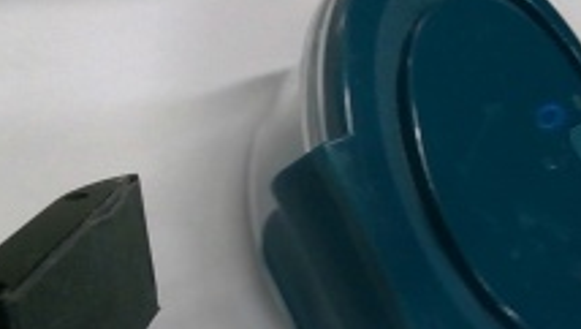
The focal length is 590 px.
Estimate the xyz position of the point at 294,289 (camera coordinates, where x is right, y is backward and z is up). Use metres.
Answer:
(0.001, -0.126, -0.027)

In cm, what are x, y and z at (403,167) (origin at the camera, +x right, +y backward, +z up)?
(2.5, -12.7, -0.1)

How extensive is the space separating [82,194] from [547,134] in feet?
0.420

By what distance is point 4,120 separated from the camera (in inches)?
5.98

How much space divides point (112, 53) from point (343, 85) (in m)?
0.082

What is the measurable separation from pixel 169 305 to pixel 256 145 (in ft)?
0.197

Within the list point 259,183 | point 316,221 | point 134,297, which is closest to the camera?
point 134,297

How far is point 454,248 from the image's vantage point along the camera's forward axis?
12.5 centimetres

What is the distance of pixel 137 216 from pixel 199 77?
0.100 m

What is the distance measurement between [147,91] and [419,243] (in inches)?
3.86

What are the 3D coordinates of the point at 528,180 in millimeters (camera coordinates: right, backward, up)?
(63, -151, -4)

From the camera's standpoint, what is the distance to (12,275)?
71mm

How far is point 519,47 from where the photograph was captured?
0.175 metres

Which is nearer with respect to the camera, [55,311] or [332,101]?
[55,311]

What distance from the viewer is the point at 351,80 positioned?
12.7 centimetres

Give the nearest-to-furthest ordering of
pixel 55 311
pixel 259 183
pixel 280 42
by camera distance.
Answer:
pixel 55 311 < pixel 259 183 < pixel 280 42

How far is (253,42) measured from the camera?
212 millimetres

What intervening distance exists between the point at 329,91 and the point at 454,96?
3.8 cm

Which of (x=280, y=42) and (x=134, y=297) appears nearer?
(x=134, y=297)

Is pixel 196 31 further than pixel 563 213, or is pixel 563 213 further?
pixel 196 31

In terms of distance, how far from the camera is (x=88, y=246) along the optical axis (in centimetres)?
8.2

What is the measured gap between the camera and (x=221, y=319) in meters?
0.162

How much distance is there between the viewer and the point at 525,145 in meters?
0.157
